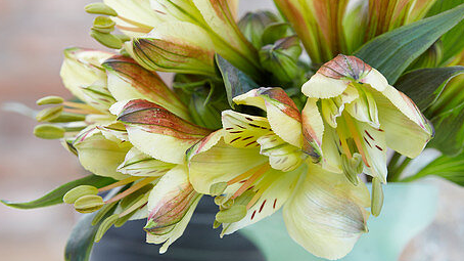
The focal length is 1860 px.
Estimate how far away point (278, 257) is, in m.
0.603
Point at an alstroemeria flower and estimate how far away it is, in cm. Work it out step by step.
Position in the image: (279, 176)
Endpoints: (216, 131), (358, 236)
Size in pixels = sqrt((358 - 216)^2 + (236 - 131)^2) = 177 px
Physical size: about 5.2 cm
Depth = focal length * physical size / size in pixels = 1860 * 5.2 / 177 = 54.6 cm
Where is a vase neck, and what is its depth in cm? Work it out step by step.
Position in the image: (370, 246)
Endpoints: (260, 251), (435, 210)
Size in pixels = sqrt((435 - 260)^2 + (251 - 210)^2) = 180 px
Physical size: about 5.8 cm
Depth = focal length * physical size / size in pixels = 1860 * 5.8 / 180 = 59.9 cm
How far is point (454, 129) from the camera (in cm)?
57.2
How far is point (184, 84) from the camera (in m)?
0.577
